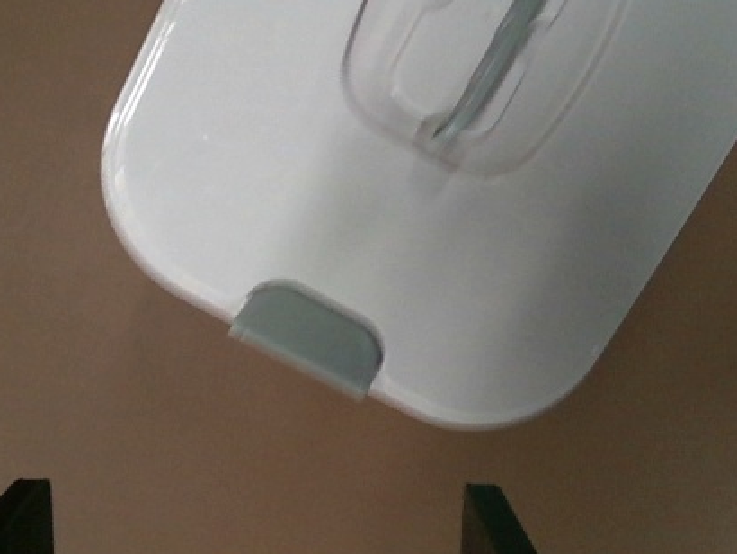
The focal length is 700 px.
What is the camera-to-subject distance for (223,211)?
287 millimetres

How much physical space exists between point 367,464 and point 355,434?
0.076 ft

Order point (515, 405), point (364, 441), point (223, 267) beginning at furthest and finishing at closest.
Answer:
point (364, 441) → point (515, 405) → point (223, 267)

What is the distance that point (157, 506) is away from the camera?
0.465 meters

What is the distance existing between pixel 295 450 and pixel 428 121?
0.264m

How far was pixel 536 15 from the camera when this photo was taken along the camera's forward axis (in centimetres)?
27.6

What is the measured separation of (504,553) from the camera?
0.411 ft

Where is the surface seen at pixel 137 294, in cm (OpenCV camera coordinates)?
(-14.7, 1.1, 43.3)

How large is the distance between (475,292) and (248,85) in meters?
0.129

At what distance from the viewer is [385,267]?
298 mm

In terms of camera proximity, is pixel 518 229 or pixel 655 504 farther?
pixel 655 504

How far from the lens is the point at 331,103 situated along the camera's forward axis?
279mm

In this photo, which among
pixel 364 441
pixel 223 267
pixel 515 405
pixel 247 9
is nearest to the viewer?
pixel 247 9

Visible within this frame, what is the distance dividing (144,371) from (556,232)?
278 mm

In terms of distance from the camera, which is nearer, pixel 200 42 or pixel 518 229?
pixel 200 42

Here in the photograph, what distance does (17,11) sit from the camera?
39.1cm

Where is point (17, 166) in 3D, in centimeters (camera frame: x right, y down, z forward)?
(-21.8, -6.8, 41.0)

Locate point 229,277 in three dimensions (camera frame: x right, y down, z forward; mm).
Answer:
(-60, 0, 295)

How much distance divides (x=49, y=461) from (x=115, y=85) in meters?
0.251

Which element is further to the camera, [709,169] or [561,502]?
[561,502]

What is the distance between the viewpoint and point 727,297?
466 mm

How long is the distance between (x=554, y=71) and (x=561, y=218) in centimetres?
6.1

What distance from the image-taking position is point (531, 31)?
0.913 feet
